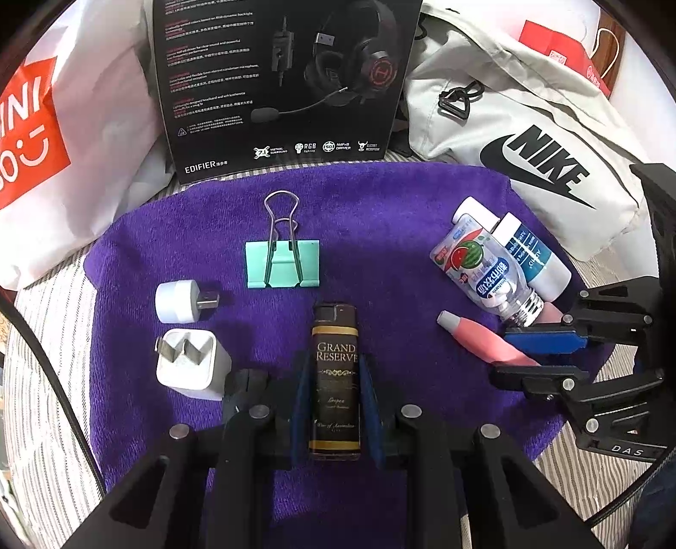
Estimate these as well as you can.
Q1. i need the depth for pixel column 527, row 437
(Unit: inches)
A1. Looks like 4.2 in.

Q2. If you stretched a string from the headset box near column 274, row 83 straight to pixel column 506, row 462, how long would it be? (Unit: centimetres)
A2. It's about 25.3 cm.

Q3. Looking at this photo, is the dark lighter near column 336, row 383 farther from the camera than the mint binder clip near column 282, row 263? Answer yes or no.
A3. no

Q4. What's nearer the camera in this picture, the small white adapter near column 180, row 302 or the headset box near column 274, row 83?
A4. The small white adapter, I think.

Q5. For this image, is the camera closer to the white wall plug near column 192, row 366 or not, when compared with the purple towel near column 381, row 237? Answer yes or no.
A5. yes

